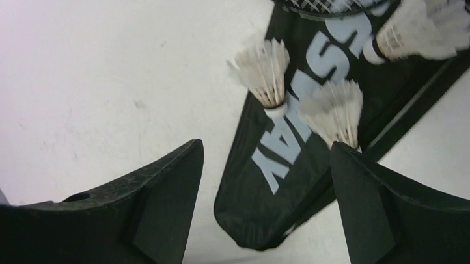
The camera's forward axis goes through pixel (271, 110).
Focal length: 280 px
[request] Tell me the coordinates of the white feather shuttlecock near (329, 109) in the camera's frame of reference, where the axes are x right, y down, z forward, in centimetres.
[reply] (5.9, -0.1, 28.7)
